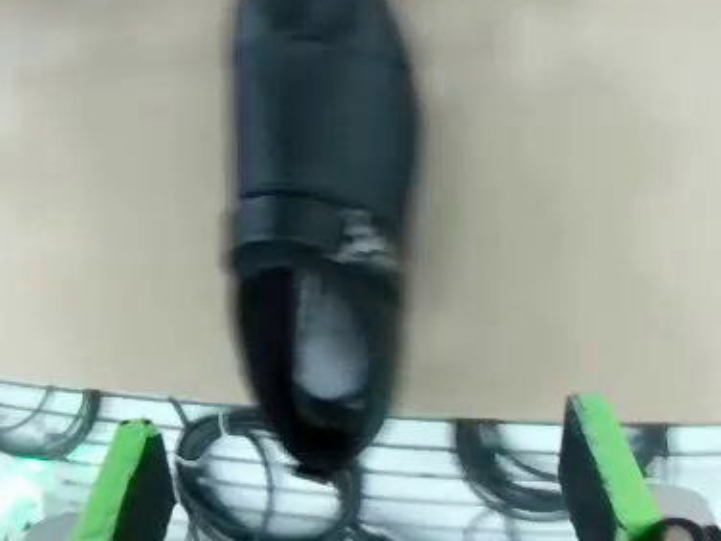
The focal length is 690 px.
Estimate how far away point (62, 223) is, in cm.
41.2
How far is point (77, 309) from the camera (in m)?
0.432
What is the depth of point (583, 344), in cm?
36.8
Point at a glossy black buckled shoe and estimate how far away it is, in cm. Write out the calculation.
Location: (325, 94)
Edge pixels: (237, 192), (409, 194)
Span in pixels = √((409 - 237)² + (194 - 192)²) = 172 px
Real span ≈ 8.2 cm
Distance from the camera = focal length × real span / span in pixels = 690 × 8.2 / 172 = 32.9 cm
